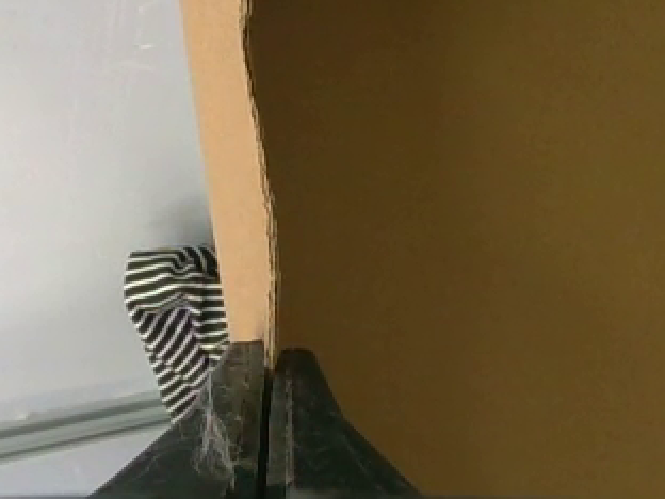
Q1. I'd like the distance from the camera to the surface at 459,350.
1) 0.107 m 2) 0.051 m 3) 0.225 m
A1. 3

Q2. I'd like the distance from the camera to the surface at 582,124.
1) 0.239 m 2) 0.443 m 3) 0.129 m
A2. 1

Q3. I'd like the distance from the camera to the surface at 565,438.
1) 0.236 m 2) 0.988 m 3) 0.613 m 4) 0.380 m
A3. 1

Q4. I'd like the distance from the camera to the surface at 331,256.
1) 0.453 m 2) 0.212 m
A4. 2

Q5. I'd like the distance from the camera to the surface at 663,114.
1) 0.249 m 2) 0.668 m 3) 0.408 m
A5. 1

Q6. I'd like the distance from the camera to the surface at 60,227.
1) 0.607 m 2) 2.468 m 3) 1.224 m
A6. 1

Q7. The surface at 322,175 is how far from the camera?
1) 0.212 m 2) 0.079 m 3) 0.129 m
A7. 1

